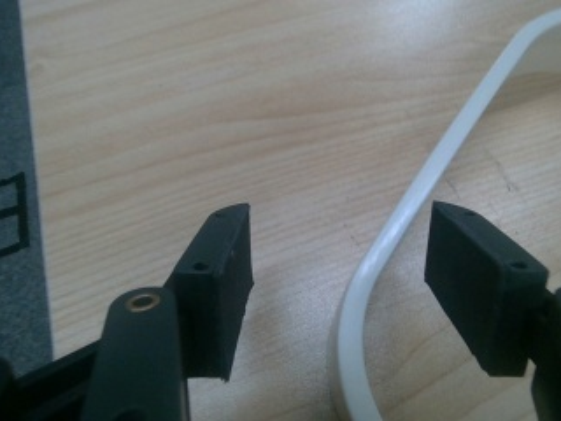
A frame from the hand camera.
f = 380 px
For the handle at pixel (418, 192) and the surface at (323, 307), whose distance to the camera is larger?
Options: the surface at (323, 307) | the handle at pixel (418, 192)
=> the surface at (323, 307)
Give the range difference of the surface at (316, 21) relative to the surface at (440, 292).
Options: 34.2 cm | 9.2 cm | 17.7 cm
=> 9.2 cm
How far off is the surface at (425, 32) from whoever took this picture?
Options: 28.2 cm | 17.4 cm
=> 17.4 cm
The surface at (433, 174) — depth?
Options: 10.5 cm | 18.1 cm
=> 10.5 cm
